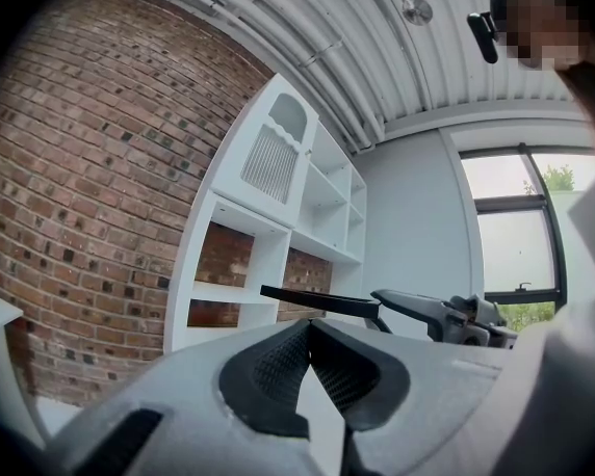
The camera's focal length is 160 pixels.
the shelf at [279, 220] camera depth:
50.8 centimeters
the point at [309, 146] z distance from camera:
63.8 centimeters
range the point at [284, 135] to the shelf at [279, 220]:
33.1 centimeters
the point at [359, 240] observed depth:
108.1 centimeters
z offset the point at [371, 213] from the point at [288, 134]:
86.0 centimeters
foreground pick, the point at [197, 294] vs the point at [284, 135]:
the point at [197, 294]
the point at [376, 187] range from camera:
145.3 centimeters
